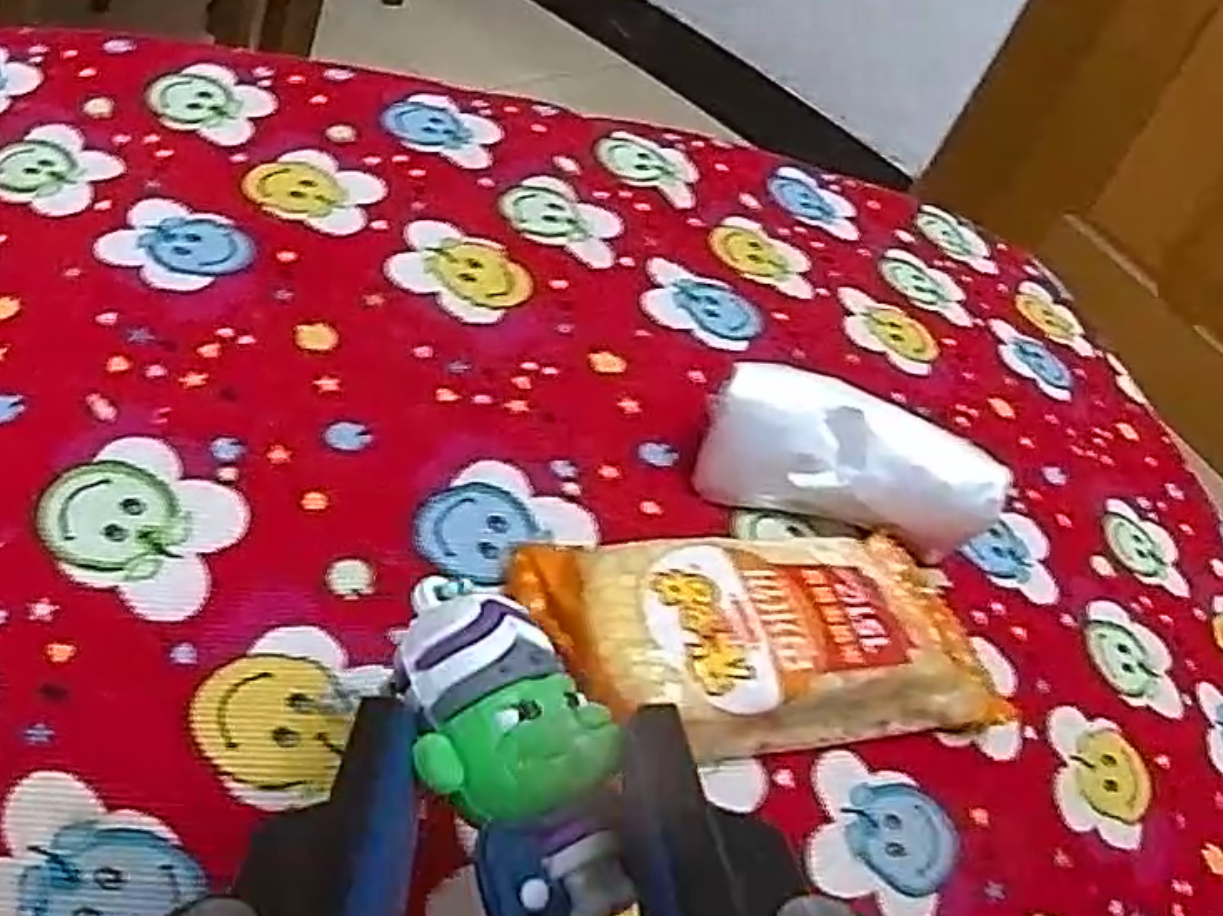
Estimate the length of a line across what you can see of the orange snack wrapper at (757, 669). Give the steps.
Real size ≈ 4.1 cm
Edges: (751, 539), (762, 754)
Size in pixels = sqrt((762 - 751)^2 + (754 - 539)^2) = 215 px
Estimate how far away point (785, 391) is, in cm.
22.3
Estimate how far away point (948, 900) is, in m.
0.177
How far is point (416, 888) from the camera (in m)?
0.151
